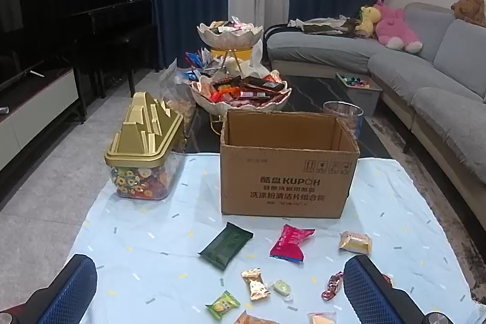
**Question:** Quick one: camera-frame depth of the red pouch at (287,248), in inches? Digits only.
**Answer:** 18.4

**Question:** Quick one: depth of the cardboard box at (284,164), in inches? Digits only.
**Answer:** 18.9

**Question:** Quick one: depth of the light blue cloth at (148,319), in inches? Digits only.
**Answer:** 15.1

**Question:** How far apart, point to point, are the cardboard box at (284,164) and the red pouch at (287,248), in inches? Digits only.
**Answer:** 5.4

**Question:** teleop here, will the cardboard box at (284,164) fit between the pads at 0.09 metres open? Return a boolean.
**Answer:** False

